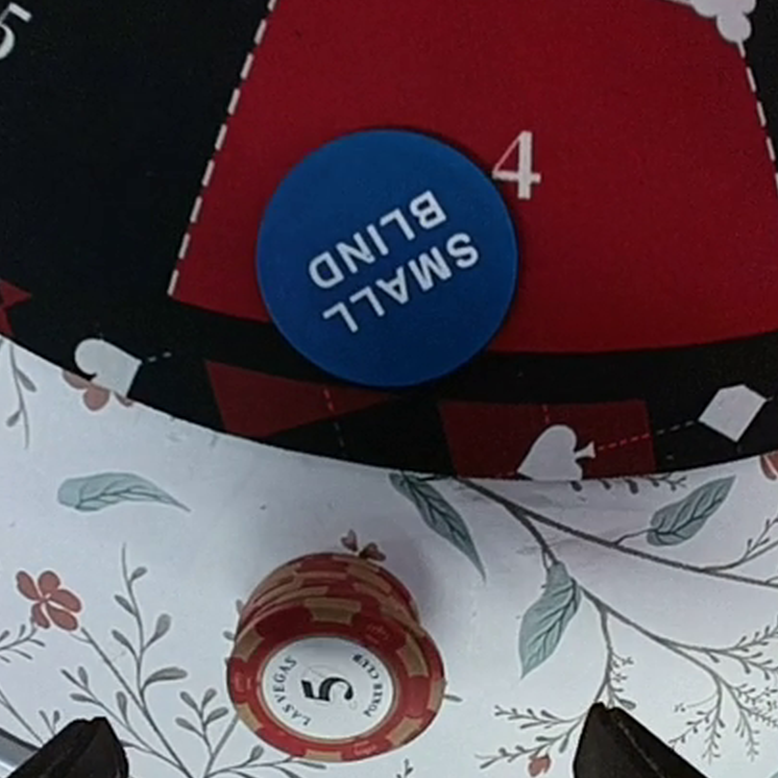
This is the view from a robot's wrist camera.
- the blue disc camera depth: 12 cm.
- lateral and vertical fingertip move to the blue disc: 1 cm to the right; 7 cm up.
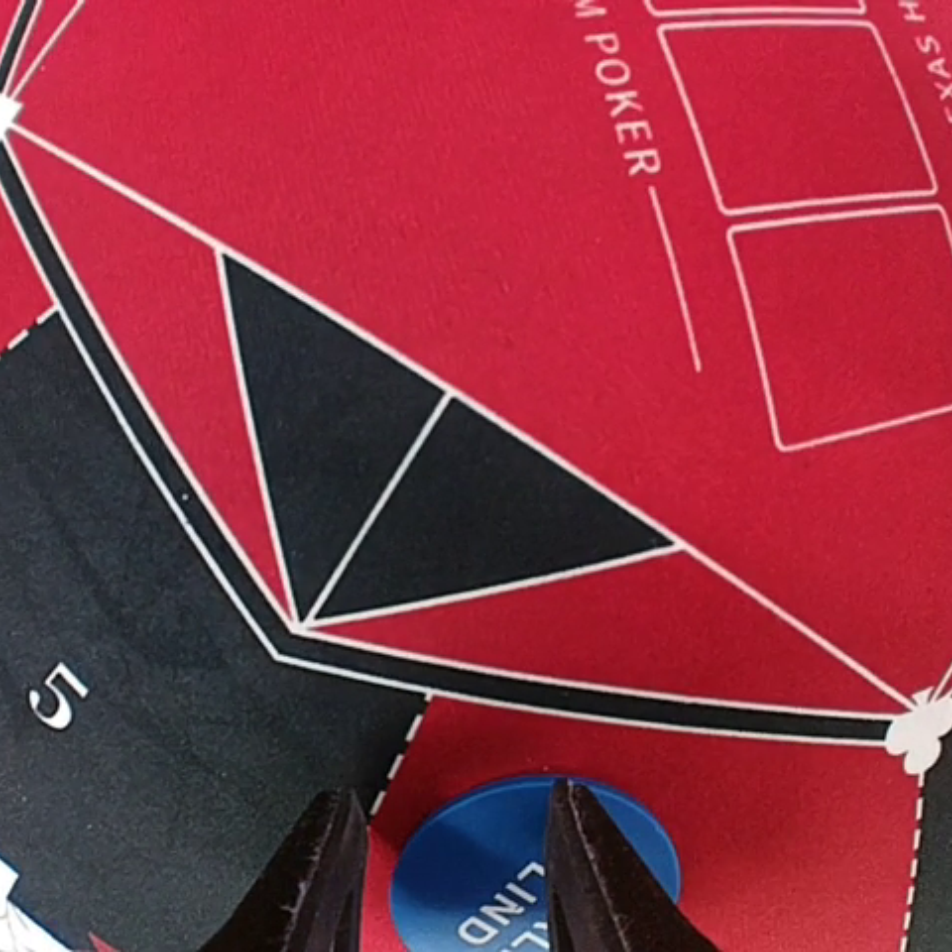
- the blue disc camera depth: 10 cm.
